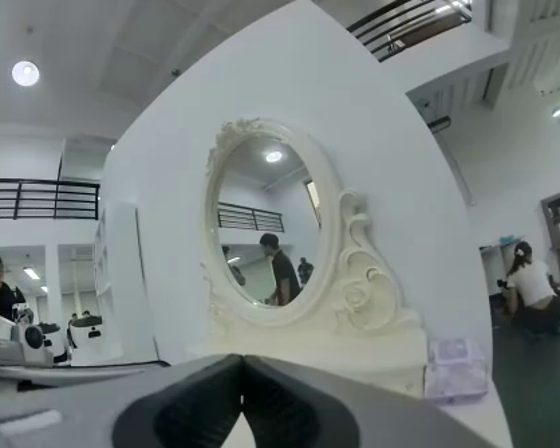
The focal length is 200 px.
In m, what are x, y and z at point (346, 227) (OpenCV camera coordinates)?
(0.155, 0.006, 0.475)

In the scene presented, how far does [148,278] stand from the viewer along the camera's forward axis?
1209mm

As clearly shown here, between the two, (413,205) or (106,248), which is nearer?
(413,205)

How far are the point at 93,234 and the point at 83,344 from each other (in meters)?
2.019

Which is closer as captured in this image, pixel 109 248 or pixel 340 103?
pixel 340 103

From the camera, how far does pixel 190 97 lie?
1.074 m

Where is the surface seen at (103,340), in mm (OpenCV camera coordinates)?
(-2125, 1368, 1620)

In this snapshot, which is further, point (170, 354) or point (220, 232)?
point (170, 354)

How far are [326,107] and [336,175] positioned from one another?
21.8cm

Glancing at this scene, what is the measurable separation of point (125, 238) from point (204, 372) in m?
1.663

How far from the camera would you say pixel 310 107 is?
0.596 meters

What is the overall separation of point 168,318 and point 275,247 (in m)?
0.888

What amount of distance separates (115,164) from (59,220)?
1.613m

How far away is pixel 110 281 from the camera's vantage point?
1.063m

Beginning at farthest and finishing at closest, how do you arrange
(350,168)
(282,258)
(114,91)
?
(114,91) > (282,258) > (350,168)

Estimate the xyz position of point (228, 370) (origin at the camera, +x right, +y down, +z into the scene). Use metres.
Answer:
(-0.024, 0.072, 0.081)

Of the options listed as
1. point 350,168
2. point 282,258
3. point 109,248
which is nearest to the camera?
point 350,168

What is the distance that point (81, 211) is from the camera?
2.730 meters

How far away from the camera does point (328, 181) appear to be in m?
0.504

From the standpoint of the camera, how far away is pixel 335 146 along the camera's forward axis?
0.541m

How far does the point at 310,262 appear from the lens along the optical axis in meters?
0.541

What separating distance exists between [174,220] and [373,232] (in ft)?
3.157

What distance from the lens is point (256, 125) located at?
657 mm
